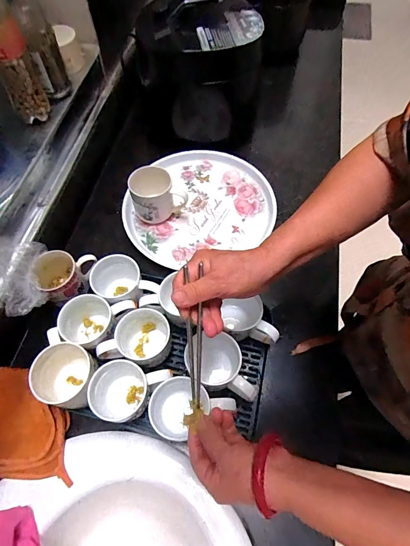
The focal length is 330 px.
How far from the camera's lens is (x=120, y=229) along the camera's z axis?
695 mm

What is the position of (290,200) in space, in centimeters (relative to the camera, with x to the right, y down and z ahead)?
(18.1, -15.4, 70.4)

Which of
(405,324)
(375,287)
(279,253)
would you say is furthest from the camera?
(375,287)

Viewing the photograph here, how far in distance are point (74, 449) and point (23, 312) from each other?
221 mm

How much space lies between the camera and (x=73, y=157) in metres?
0.633

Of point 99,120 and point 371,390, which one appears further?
point 99,120

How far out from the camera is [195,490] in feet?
1.475

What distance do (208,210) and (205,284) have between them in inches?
14.82

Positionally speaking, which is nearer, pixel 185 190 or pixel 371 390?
pixel 371 390

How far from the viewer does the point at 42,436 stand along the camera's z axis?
1.535 ft

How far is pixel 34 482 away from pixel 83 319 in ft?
0.785

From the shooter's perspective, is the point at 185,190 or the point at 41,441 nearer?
the point at 41,441

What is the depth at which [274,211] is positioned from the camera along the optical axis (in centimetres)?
68.7

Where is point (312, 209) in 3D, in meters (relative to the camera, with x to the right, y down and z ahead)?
(0.121, -0.072, 0.375)

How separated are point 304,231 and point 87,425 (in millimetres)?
430

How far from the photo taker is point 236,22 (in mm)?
621

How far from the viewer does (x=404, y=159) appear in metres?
0.341

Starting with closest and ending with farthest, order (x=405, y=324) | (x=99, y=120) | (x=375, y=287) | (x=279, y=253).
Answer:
(x=405, y=324)
(x=279, y=253)
(x=375, y=287)
(x=99, y=120)

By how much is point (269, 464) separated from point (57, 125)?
0.633 metres

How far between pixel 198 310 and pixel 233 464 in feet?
0.523

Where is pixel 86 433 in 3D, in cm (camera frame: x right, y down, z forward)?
(-18.2, 24.5, 48.7)

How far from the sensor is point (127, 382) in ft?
1.647

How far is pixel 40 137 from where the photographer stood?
0.559 m
